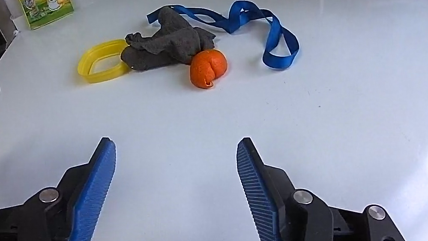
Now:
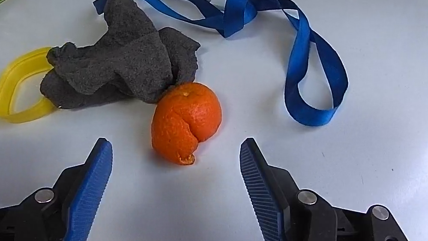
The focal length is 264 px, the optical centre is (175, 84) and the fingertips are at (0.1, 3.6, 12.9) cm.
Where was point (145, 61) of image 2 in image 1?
[186, 37]
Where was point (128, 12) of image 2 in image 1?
[174, 16]
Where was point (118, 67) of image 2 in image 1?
[172, 39]
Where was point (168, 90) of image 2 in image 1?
[198, 52]
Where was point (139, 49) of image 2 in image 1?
[183, 31]
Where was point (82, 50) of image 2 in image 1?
[145, 38]
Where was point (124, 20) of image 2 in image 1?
[172, 20]
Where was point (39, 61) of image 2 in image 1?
[111, 48]
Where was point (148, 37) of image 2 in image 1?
[187, 28]
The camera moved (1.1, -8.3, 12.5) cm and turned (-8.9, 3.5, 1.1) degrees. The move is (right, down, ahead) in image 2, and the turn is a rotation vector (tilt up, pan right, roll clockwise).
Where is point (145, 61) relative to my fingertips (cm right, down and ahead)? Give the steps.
In image 1: (186, 37)
Lens distortion: small
With the camera's turn undone = (186, 37) rotated by (8.9, -3.5, -1.1) degrees = (169, -7)
Parallax in y = -7 - 61 = -68 px
Pixels from centre = -7 - 84 = -91 px
Depth = (focal length · move down - pixels from centre · move ahead) / parallax = (264 · (-8.3) - (-91) · 12.5) / (-68) = (-2191.2 - (-1137.5)) / (-68) = -1053.7 / (-68) = 15.5 cm
Right of the camera = (x - centre x) · depth / focal length = (145 - 175) · 15.5 / 264 = -1.8 cm
Down from the camera = (y - centre y) · depth / focal length = (61 - 84) · 15.5 / 264 = -1.4 cm
Offset = (right, down, depth) - fingertips = (-1.8, -1.4, 15.5) - (0.1, 3.6, 12.9) = (-1.9, -5.0, 2.6) cm
Between the fingers? no
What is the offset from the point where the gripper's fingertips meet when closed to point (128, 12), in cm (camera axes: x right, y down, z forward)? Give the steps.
In image 1: (174, 16)
Lens distortion: small
With the camera's turn undone = (174, 16) rotated by (8.9, -3.5, -1.1) degrees = (156, -30)
Parallax in y = -30 - 12 = -42 px
Pixels from centre = -30 - 84 = -114 px
Depth = (focal length · move down - pixels from centre · move ahead) / parallax = (264 · (-8.3) - (-114) · 12.5) / (-42) = (-2191.2 - (-1425)) / (-42) = -766.2 / (-42) = 18.2 cm
Right of the camera ≈ -3.4 cm
Down from the camera ≈ -5.2 cm
Offset = (right, down, depth) - fingertips = (-3.4, -5.2, 18.2) - (0.1, 3.6, 12.9) = (-3.5, -8.8, 5.3) cm
Between the fingers? no
